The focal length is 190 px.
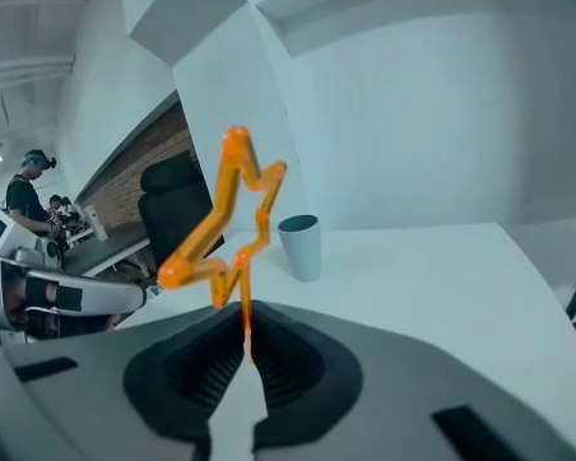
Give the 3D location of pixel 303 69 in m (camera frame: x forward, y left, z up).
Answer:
(0.519, -0.075, 0.527)

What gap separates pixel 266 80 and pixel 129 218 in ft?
6.682

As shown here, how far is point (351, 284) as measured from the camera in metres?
0.353

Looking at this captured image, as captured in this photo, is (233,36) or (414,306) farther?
(233,36)

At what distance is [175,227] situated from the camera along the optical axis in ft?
2.786

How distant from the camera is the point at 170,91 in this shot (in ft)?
1.992

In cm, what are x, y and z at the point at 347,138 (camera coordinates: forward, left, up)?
(58.7, -20.2, 29.5)

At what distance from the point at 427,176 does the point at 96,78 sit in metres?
2.061

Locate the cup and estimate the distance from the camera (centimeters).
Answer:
(302, 245), 34.1 centimeters

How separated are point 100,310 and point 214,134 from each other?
623 millimetres

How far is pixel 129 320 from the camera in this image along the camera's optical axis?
325 millimetres

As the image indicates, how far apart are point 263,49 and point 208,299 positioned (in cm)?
64.8

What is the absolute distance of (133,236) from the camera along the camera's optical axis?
106.5cm

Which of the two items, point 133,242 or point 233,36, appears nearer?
point 233,36

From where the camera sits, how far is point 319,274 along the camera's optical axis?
389 mm

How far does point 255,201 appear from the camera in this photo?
0.628m

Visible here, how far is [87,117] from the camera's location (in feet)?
3.184

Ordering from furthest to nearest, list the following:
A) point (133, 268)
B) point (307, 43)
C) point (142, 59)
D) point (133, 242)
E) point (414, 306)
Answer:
point (133, 268), point (133, 242), point (142, 59), point (307, 43), point (414, 306)

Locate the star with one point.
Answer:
[227,223]
